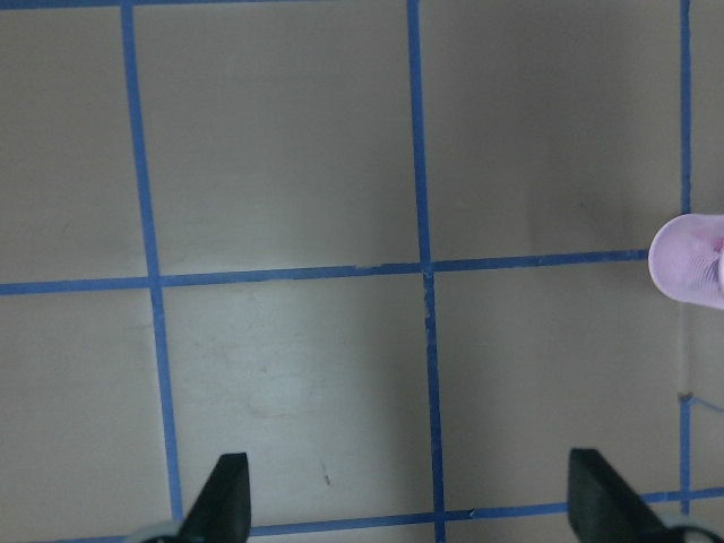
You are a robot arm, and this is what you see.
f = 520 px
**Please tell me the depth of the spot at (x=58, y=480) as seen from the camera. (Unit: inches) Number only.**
18.6

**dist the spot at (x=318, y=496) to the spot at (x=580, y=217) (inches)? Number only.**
13.9

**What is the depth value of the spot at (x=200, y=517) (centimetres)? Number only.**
11.0

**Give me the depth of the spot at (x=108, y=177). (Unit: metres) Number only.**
0.451

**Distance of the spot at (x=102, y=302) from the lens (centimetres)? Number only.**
46.1

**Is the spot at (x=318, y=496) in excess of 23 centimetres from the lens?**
yes

